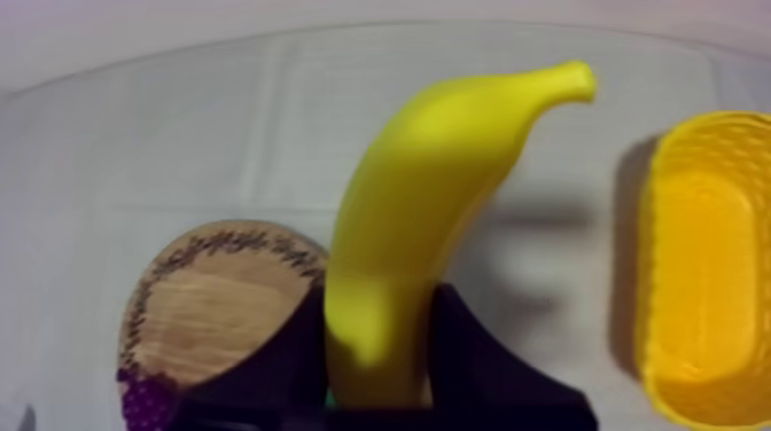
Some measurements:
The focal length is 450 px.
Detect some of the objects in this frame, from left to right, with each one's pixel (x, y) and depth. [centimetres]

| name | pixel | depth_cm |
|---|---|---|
| round wooden board | [218, 292] | 40.4 |
| yellow basket | [703, 331] | 31.0 |

